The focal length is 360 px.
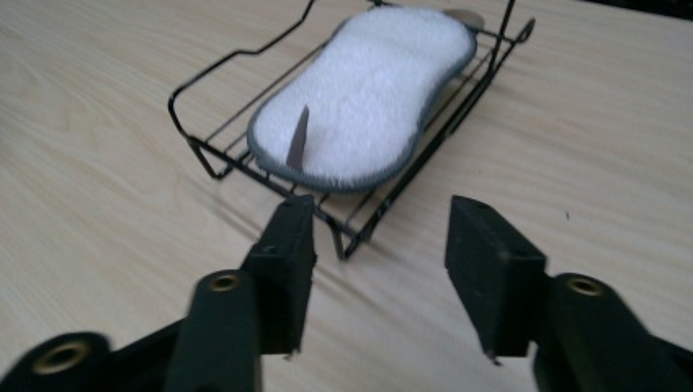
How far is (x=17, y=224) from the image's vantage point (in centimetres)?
22.9

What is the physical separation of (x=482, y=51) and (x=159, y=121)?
269 millimetres

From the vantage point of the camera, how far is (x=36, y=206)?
0.778 ft

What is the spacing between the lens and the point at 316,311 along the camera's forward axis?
18.1 cm

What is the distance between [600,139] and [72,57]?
455 millimetres

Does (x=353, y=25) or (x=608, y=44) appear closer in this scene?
(x=353, y=25)

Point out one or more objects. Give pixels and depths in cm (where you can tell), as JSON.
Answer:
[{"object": "rack", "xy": [340, 226]}, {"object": "sponge", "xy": [368, 90], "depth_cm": 19.6}]

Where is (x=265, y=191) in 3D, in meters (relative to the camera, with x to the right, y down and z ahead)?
(-0.051, -0.003, 0.228)

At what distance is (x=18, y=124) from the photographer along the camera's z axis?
0.948 feet

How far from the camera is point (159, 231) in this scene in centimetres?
21.7

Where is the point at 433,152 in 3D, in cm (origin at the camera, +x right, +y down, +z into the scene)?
(5.9, -2.9, 23.4)

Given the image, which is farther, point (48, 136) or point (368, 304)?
point (48, 136)

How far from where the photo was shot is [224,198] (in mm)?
227

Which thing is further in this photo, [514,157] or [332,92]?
[514,157]

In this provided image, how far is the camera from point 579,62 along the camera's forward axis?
0.909 feet

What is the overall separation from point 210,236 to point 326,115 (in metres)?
0.100

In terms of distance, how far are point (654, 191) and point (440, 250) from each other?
13.2 cm

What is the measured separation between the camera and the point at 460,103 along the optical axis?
10.25 inches
